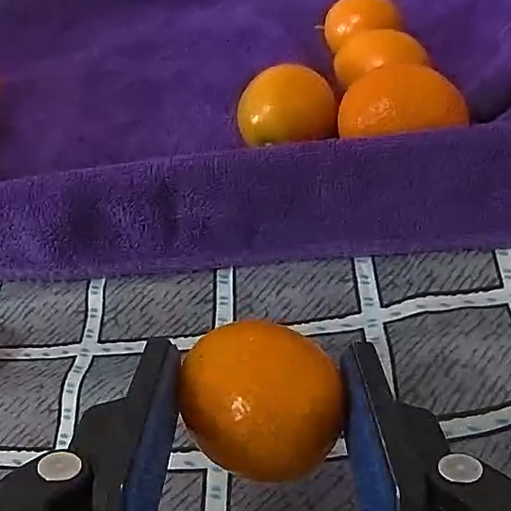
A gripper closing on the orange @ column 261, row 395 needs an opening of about 3.3 centimeters.
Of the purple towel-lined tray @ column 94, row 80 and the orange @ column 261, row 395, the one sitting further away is the purple towel-lined tray.
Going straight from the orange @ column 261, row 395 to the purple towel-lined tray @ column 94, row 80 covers 21.6 centimeters.
